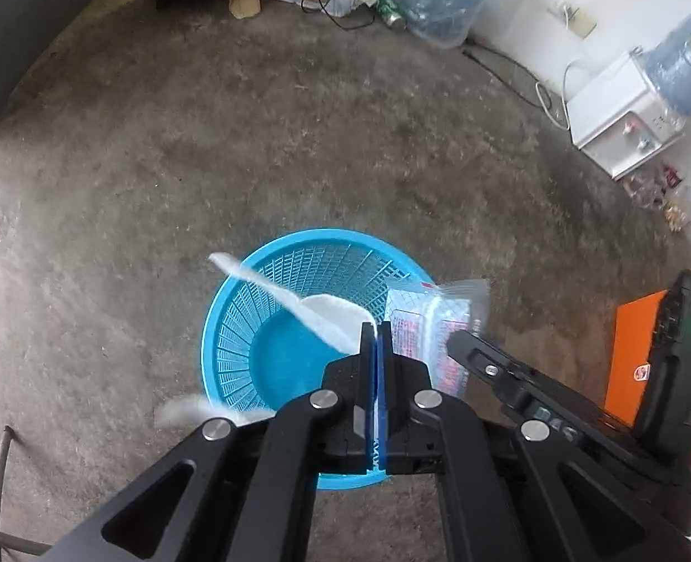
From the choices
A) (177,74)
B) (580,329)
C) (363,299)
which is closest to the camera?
(363,299)

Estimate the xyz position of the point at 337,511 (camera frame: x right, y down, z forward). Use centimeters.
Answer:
(-2.2, 36.5, 45.1)

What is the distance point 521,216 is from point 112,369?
864 millimetres

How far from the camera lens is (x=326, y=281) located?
0.421 m

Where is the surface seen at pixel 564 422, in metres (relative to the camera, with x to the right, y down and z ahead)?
(0.078, 0.054, 0.098)

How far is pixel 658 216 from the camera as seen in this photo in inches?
39.13

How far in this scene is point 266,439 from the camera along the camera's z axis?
0.227 feet

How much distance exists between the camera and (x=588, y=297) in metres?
0.709

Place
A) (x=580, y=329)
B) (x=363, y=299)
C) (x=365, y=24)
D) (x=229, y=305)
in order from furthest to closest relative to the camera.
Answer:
(x=365, y=24)
(x=580, y=329)
(x=363, y=299)
(x=229, y=305)

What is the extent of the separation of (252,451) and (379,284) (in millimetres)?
331

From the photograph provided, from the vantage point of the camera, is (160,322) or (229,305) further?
(160,322)

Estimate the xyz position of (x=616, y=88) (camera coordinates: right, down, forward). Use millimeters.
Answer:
(856, -598, 693)

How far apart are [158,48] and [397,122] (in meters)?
0.605

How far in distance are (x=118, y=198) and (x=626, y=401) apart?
46.67 inches

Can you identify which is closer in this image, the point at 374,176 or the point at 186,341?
the point at 186,341

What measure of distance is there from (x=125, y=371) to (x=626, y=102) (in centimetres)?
137.0

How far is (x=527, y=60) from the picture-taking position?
0.913 metres

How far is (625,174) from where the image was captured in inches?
34.73

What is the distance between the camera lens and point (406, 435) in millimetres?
76

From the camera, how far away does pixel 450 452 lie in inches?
2.49

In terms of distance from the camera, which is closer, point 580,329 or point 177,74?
point 177,74

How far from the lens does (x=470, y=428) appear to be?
7.0cm
